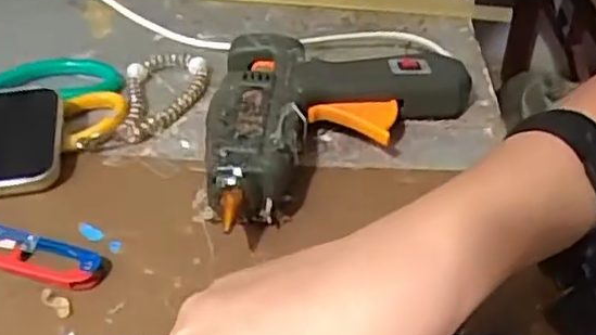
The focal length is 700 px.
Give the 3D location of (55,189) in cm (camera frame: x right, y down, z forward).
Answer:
(-13.7, 1.2, 41.1)

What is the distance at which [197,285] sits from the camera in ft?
1.192

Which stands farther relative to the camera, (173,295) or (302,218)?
(302,218)

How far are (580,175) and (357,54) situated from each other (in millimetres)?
296

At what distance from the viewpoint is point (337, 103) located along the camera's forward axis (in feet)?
1.444

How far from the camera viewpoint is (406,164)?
43.7 centimetres

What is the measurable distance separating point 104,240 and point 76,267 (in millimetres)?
25

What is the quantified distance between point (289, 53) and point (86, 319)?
208 mm

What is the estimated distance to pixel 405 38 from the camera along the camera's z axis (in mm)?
532

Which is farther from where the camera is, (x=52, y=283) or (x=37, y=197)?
(x=37, y=197)

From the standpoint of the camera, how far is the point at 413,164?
17.18 inches

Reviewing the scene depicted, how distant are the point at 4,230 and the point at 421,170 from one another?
0.238m

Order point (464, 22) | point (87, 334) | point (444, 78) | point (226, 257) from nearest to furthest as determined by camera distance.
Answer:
point (87, 334) → point (226, 257) → point (444, 78) → point (464, 22)

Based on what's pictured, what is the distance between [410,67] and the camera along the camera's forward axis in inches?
17.95

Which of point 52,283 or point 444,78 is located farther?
point 444,78

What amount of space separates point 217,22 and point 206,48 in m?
0.047

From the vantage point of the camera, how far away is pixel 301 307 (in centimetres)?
23.3

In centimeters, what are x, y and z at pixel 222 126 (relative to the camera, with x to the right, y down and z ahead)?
(-4.2, -2.3, 39.3)

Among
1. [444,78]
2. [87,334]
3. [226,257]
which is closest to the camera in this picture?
[87,334]

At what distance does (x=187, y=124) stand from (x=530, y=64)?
57.66 inches

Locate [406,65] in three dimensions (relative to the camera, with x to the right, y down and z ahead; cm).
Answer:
(7.2, -6.7, 45.6)

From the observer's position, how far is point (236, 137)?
0.381m

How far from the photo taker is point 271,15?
1.927 feet
